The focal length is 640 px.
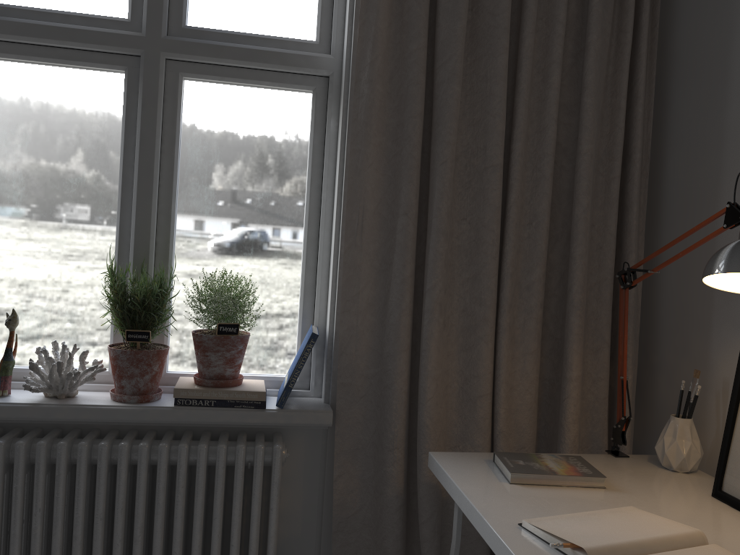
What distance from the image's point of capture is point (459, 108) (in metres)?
1.67

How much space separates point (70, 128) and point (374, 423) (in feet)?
3.82

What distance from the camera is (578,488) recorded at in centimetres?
135

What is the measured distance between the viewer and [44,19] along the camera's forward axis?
1.73 m

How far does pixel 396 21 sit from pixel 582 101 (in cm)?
55

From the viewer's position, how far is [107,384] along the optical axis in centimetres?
178

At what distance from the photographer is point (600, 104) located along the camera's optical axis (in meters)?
1.77

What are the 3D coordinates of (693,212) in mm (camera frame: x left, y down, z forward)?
(-844, -163, 1672)

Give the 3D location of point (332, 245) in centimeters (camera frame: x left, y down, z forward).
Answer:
(11, -9, 182)

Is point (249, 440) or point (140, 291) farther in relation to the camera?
point (249, 440)

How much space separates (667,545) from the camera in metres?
1.04

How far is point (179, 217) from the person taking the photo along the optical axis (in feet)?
5.99

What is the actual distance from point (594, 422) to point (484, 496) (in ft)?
2.05

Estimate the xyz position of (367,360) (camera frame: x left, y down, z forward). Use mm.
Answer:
(7, 229, 1716)

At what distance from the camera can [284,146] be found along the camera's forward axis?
1.87 metres

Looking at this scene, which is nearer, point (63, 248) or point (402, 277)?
point (402, 277)

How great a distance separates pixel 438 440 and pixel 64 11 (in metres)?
1.53

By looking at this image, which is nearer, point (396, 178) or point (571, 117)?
point (396, 178)

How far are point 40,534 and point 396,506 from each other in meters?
0.88

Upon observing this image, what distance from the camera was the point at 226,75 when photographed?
71.3 inches

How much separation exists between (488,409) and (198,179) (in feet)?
3.38
